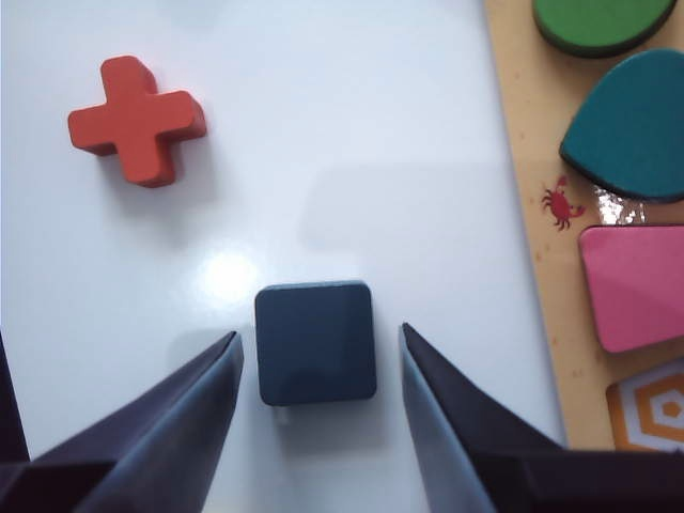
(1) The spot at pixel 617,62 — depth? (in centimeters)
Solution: ~14.0 centimetres
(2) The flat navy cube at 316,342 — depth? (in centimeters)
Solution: ~14.4 centimetres
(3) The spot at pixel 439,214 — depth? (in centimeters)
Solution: ~15.5 centimetres
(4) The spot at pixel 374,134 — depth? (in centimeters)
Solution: ~15.5 centimetres
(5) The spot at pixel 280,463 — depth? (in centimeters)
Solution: ~15.7 centimetres
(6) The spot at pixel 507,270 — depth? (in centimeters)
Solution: ~15.4 centimetres
